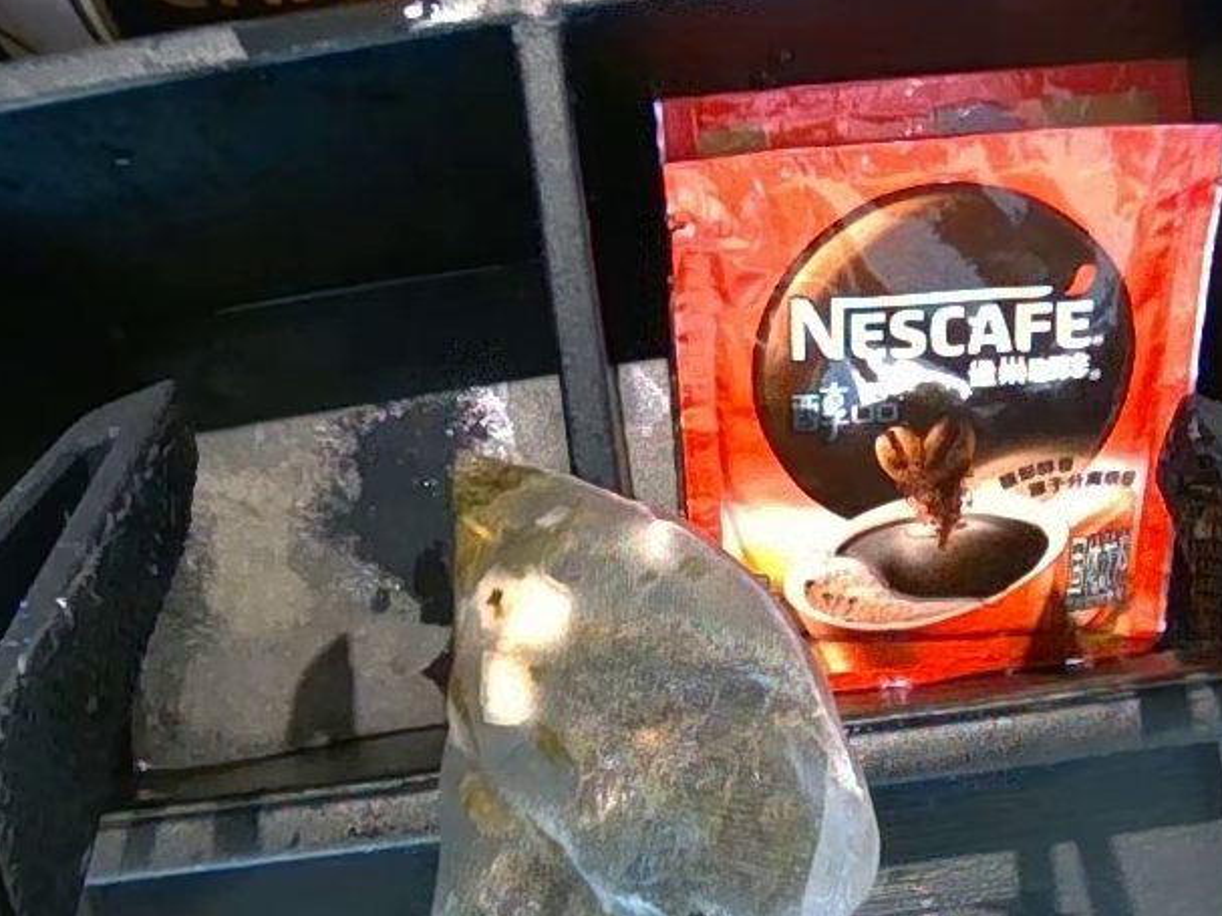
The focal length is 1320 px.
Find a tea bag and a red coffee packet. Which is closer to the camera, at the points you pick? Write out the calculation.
Tea bag: pixel (657, 818), depth: about 11.0 cm
Red coffee packet: pixel (935, 288), depth: about 14.7 cm
Compare the depths: 11.0 < 14.7
Answer: tea bag
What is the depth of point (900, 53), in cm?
14.2
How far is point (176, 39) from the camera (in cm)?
13.0
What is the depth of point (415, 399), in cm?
19.5
